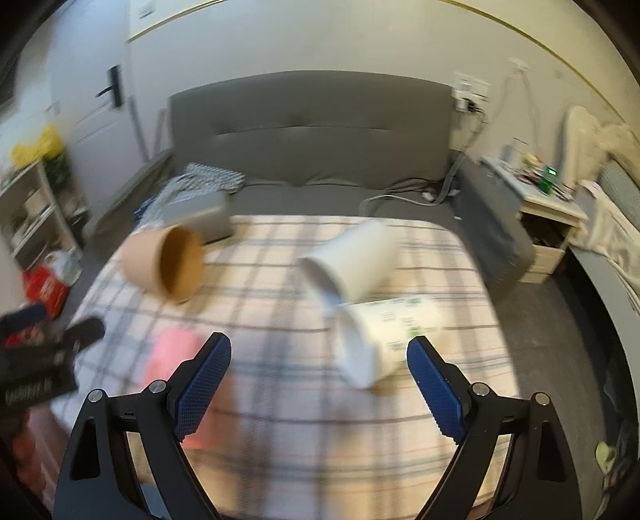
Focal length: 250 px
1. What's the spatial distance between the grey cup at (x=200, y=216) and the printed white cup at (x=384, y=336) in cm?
27.5 centimeters
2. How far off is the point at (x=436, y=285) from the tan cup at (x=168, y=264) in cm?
35.0 centimeters
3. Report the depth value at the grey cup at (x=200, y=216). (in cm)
30.2 centimeters
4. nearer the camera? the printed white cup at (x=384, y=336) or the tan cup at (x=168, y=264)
the printed white cup
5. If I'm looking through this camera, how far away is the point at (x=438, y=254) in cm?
32.4 centimeters
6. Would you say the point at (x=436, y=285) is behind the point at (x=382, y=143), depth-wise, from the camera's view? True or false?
false
